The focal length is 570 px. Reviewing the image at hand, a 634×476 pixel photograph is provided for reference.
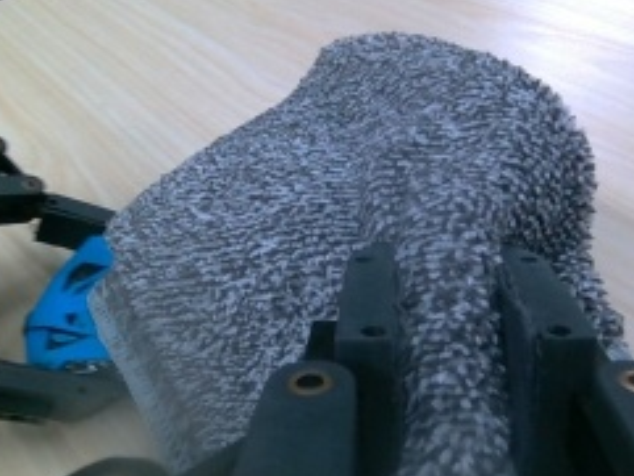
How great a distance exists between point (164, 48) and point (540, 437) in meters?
0.36

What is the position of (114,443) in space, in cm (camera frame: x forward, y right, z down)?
(21.1, -7.1, 7.3)

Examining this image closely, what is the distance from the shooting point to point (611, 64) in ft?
0.92

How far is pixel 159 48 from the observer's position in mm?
375

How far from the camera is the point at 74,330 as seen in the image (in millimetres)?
219

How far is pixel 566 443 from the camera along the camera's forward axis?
0.07 metres

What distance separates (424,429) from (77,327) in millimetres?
176

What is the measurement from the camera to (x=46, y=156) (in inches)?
12.91

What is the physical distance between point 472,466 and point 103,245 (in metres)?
0.20

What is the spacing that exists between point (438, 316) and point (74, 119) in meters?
0.31

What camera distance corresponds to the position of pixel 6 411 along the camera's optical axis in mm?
195

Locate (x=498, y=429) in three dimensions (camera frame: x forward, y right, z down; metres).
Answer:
(0.074, 0.024, 0.026)

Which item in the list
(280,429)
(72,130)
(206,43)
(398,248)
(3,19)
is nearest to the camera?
(280,429)

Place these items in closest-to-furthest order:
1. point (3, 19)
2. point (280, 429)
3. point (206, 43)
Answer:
1. point (280, 429)
2. point (206, 43)
3. point (3, 19)

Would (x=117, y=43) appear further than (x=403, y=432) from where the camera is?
Yes

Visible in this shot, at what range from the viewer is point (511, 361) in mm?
78

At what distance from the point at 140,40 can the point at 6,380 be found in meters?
0.26

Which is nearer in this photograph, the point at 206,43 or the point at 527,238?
the point at 527,238

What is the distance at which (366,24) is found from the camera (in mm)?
346

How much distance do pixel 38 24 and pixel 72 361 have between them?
30.9 centimetres

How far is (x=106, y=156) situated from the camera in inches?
12.48

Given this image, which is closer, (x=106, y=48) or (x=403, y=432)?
(x=403, y=432)

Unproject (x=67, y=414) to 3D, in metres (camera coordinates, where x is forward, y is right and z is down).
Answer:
(0.208, -0.085, 0.061)
